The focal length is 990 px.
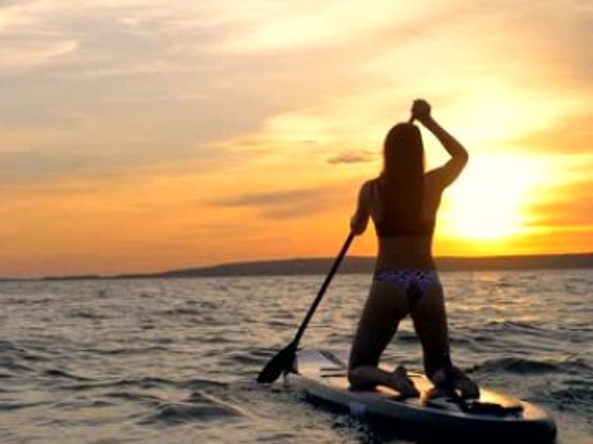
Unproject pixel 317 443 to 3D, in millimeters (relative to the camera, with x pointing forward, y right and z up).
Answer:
(9068, 194, -2014)

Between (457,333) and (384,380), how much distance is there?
41.6ft

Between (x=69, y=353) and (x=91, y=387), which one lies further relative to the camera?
(x=69, y=353)

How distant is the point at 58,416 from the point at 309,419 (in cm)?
283

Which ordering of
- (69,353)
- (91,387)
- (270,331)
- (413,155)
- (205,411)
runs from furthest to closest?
(270,331), (69,353), (91,387), (205,411), (413,155)

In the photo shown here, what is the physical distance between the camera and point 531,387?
12.7 metres

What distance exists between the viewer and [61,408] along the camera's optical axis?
11.7 metres

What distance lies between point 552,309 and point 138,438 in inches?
1065

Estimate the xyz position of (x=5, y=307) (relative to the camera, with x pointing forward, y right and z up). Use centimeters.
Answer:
(4516, -1287, -378)

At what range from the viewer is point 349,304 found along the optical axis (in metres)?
44.4

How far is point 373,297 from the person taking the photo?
30.9ft

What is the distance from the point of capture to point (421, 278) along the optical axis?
925 centimetres

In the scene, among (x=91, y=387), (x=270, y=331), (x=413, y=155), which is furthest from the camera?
(x=270, y=331)

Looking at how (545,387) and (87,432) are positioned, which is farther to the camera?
(545,387)

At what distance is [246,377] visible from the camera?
14.2m

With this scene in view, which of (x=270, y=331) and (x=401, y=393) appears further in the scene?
(x=270, y=331)

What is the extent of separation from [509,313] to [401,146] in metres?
23.5

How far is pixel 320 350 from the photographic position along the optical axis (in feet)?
44.8

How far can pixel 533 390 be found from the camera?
40.6 feet

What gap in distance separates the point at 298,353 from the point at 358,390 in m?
3.21

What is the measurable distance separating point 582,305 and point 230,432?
1129 inches

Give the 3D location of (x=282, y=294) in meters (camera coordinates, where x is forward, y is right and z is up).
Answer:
(63.58, -0.89, -4.64)

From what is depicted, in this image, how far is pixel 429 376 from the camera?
9.61 metres
